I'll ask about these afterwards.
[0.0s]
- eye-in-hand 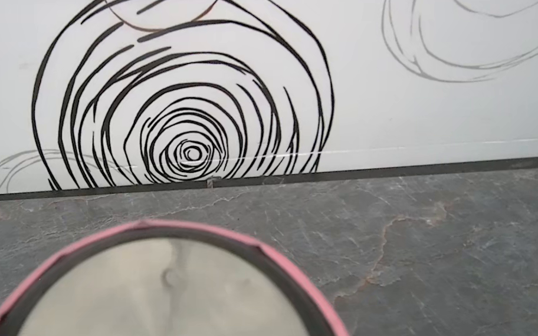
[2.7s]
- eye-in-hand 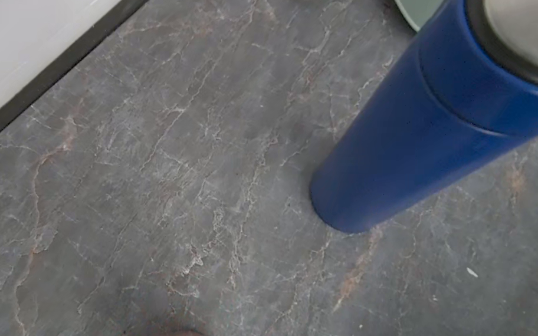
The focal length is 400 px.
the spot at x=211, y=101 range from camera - 38.5 cm
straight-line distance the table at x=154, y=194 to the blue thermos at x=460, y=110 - 24.8 cm
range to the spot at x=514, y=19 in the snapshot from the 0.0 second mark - 43.5 cm
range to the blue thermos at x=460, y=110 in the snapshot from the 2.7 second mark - 18.2 cm
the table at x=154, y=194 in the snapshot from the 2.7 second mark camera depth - 34.9 cm
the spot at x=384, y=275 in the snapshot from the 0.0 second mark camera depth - 36.7 cm
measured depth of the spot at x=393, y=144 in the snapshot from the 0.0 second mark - 49.5 cm
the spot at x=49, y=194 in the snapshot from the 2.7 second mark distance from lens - 33.3 cm
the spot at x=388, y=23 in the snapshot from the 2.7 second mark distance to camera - 43.6 cm
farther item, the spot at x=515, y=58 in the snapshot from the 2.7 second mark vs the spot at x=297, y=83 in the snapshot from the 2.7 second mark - the spot at x=297, y=83 in the snapshot from the 2.7 second mark
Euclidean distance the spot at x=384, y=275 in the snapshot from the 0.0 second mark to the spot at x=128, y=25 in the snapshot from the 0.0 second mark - 29.8 cm
